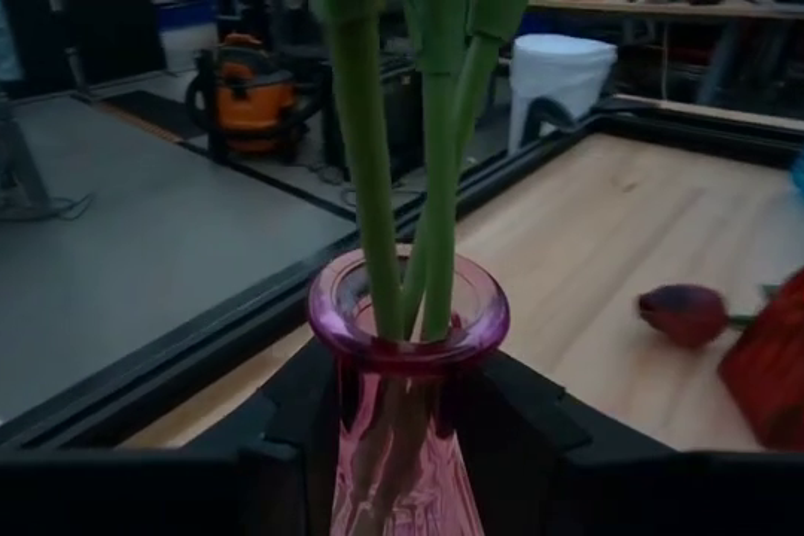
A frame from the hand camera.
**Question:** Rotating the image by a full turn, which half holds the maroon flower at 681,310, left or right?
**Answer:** right

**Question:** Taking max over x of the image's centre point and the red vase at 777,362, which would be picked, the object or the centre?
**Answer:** the object

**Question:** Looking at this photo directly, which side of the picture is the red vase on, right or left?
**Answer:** right

